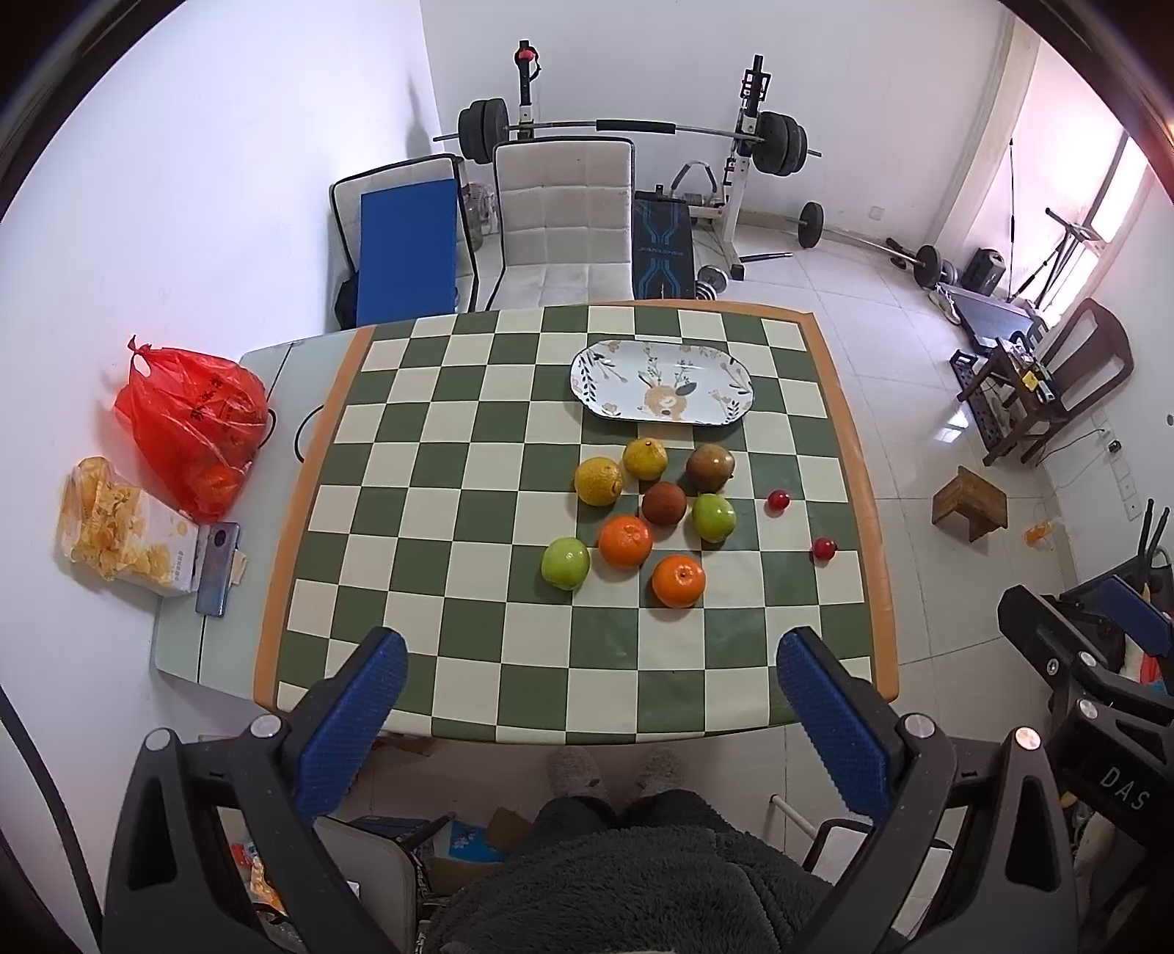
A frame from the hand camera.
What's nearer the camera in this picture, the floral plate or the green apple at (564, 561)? The green apple.
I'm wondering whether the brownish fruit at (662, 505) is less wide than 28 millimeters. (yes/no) No.
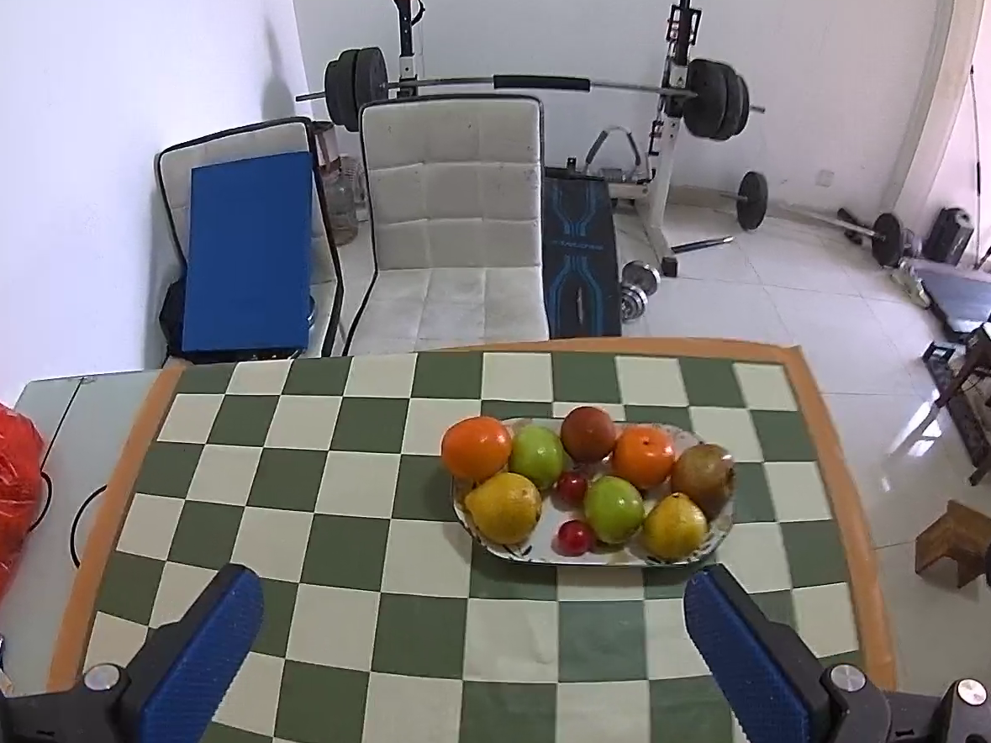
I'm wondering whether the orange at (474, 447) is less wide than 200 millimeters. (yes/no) Yes.
